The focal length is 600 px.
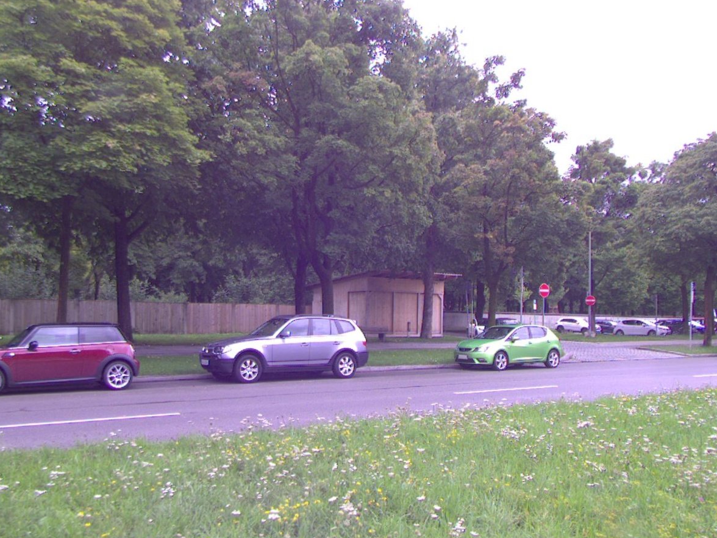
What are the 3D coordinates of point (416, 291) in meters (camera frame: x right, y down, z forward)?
(3.55, 1.40, 37.64)

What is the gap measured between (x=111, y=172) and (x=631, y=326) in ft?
144

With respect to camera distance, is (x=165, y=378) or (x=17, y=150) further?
(x=165, y=378)

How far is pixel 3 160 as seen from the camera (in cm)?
1272

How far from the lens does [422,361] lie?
19749mm

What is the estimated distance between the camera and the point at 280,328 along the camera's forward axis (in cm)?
1480

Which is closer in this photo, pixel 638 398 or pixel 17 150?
pixel 638 398

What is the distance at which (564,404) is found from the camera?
325 inches

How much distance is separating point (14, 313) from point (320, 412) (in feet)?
89.2

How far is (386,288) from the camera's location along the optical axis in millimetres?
36386

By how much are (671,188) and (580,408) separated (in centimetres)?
2977

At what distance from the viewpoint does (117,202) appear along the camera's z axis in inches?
868

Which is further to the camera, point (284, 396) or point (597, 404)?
point (284, 396)

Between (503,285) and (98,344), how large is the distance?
167 ft

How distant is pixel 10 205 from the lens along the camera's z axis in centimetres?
2122

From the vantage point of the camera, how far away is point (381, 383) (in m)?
12.9

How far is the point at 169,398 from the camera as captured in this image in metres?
10.2

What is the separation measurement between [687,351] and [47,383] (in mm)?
27096

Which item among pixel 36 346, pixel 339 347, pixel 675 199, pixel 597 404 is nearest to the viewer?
pixel 597 404

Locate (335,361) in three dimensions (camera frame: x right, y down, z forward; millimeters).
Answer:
(-644, 2339, 15677)

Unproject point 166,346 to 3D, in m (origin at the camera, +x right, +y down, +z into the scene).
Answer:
(-6.84, 2.64, 20.80)

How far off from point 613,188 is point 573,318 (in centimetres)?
1983

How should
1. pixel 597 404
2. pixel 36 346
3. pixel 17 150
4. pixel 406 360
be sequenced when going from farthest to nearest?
1. pixel 406 360
2. pixel 17 150
3. pixel 36 346
4. pixel 597 404
